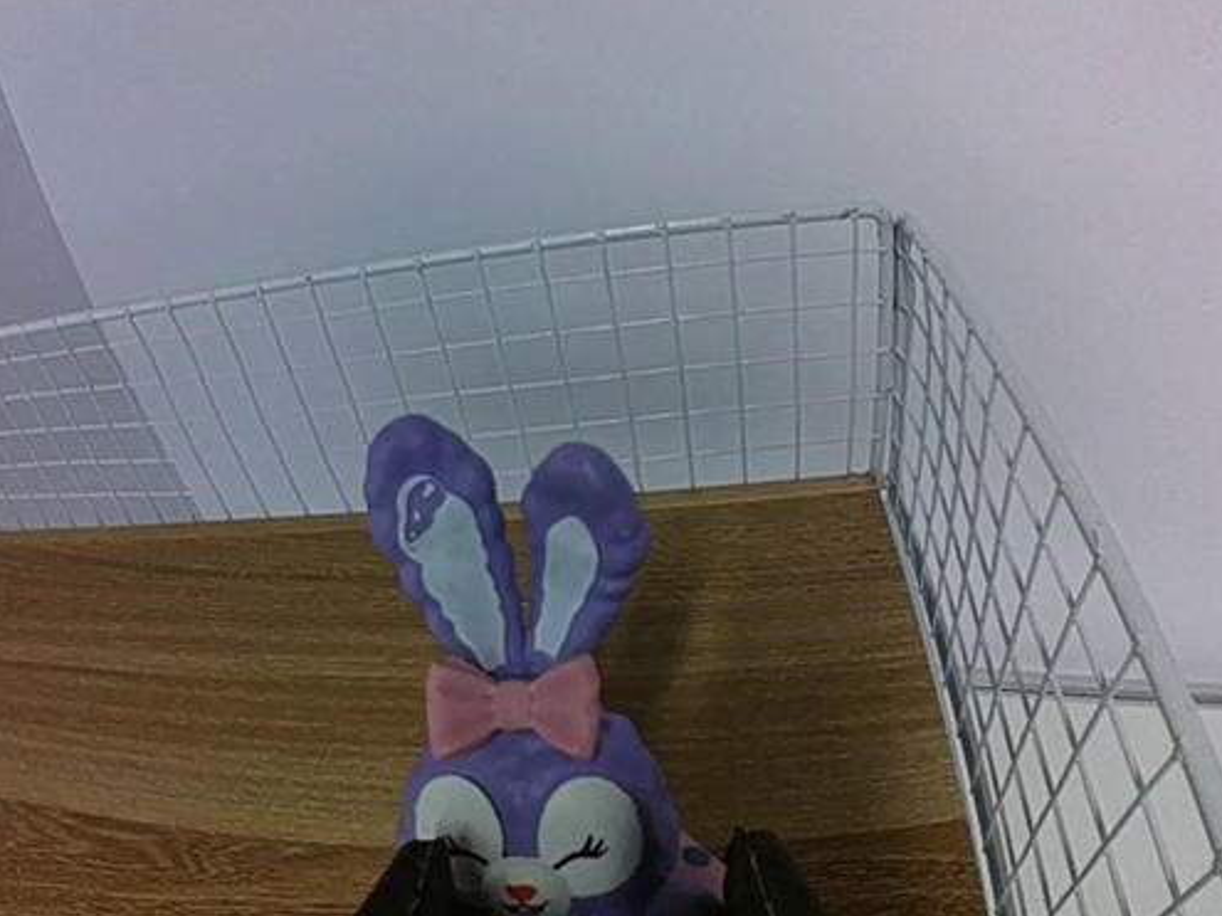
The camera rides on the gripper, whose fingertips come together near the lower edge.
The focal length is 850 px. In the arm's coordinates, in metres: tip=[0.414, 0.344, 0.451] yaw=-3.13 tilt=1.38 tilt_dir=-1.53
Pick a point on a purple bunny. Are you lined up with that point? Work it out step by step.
Purple bunny: pixel (524, 769)
Going straight down, the gripper lands at: (586, 878)
Gap right in the picture ≈ -0.006 m
Gap up in the picture ≈ 0.011 m
Picture right, in the arm's axes = (cos(yaw), sin(yaw)) = (cos(-3.13), sin(-3.13)) = (-1.000, -0.012)
Picture up, in the arm's axes = (-sin(yaw), cos(yaw)) = (0.012, -1.000)
Move = gap right * picture right + gap up * picture up = -0.006 * (-1.000, -0.012) + 0.011 * (0.012, -1.000) = (0.006, -0.011) m
Target = tip + move = (0.414, 0.344) + (0.006, -0.011) = (0.420, 0.333) m
Length of the move = sqrt(0.006^2 + (-0.011)^2) = 0.013 m
Lined up (within 0.02 m)? 0.013 < 0.02, so yes
